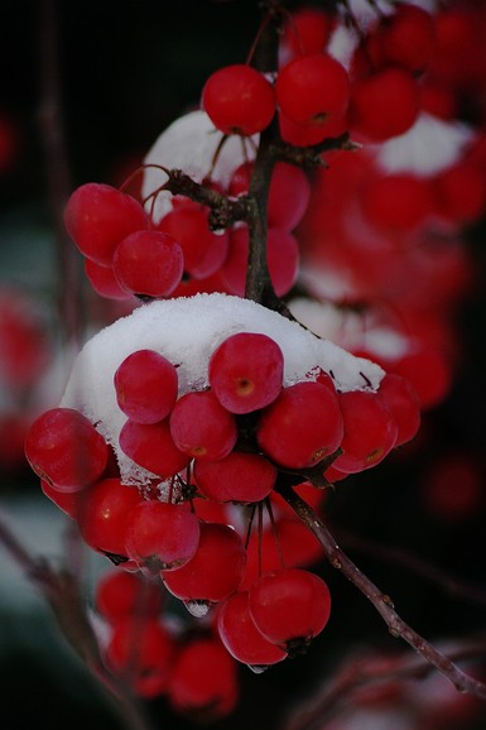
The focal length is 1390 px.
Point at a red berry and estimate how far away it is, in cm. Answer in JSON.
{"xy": [301, 426], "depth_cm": 20.9}
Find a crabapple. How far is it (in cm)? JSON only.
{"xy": [208, 568], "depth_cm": 22.1}
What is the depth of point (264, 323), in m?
0.224
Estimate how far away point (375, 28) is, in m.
0.289
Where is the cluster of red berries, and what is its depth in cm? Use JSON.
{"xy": [219, 480], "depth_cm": 21.4}
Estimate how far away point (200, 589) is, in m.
0.222
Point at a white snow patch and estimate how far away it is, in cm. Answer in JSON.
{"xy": [192, 356], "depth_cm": 22.3}
